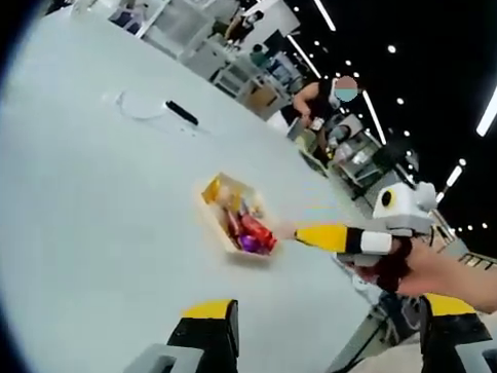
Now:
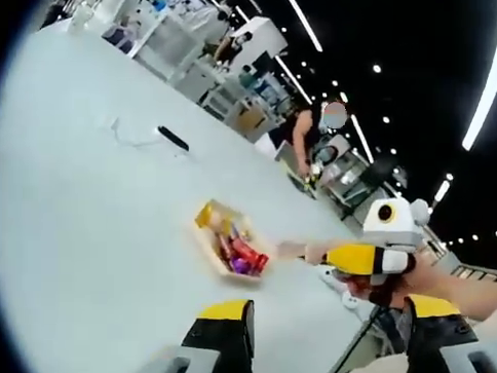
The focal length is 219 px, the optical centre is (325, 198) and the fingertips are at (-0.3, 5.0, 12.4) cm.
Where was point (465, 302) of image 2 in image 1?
[472, 293]
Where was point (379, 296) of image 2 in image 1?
[386, 281]
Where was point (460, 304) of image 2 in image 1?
[468, 297]
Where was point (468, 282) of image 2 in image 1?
[475, 271]
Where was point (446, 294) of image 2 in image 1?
[453, 283]
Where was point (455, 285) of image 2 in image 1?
[462, 273]
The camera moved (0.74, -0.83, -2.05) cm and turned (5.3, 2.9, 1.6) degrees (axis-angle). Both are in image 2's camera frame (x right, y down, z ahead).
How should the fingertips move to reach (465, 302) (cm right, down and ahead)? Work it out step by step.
In image 1: (472, 293)
Lens distortion: too large to triangulate
Estimated depth ≈ 24.4 cm
Right of the camera ≈ 20.5 cm
Down from the camera ≈ 15.2 cm
From the fingertips = (right, down, depth) - fingertips = (20.5, 15.2, 24.4) - (-0.3, 5.0, 12.4) = (20.8, 10.2, 12.0) cm
If I closed now, would that point be between the fingertips? no
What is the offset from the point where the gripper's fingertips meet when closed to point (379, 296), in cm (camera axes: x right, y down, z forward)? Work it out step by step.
In image 1: (386, 281)
Lens distortion: too large to triangulate
Estimated depth ≈ 27.0 cm
Right of the camera ≈ 7.3 cm
Down from the camera ≈ 13.4 cm
From the fingertips = (right, down, depth) - fingertips = (7.3, 13.4, 27.0) - (-0.3, 5.0, 12.4) = (7.6, 8.4, 14.6) cm
If I closed now, would that point be between the fingertips? no
